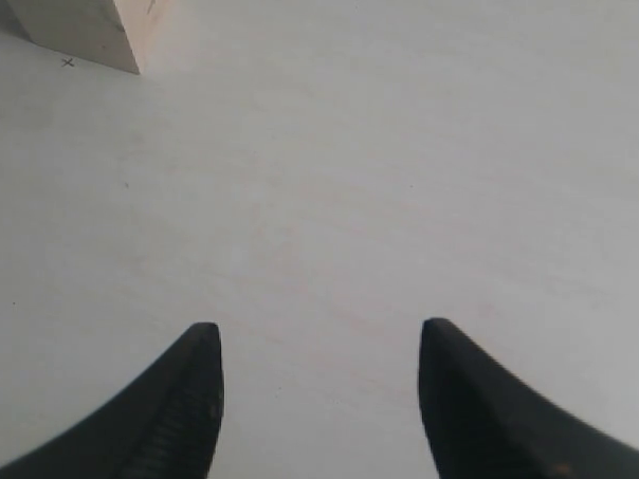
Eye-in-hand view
more distant: pixel (x=599, y=376) or pixel (x=579, y=58) = Pixel (x=579, y=58).
sensor-to-pixel (x=318, y=11) distance = 41 cm.
pixel (x=304, y=14) distance from lens = 41 cm.
camera depth of pixel (x=631, y=316) = 37 cm.
farther of pixel (x=160, y=111) and pixel (x=92, y=395) = Pixel (x=160, y=111).
distance between pixel (x=599, y=376) and pixel (x=92, y=395) = 32 cm.
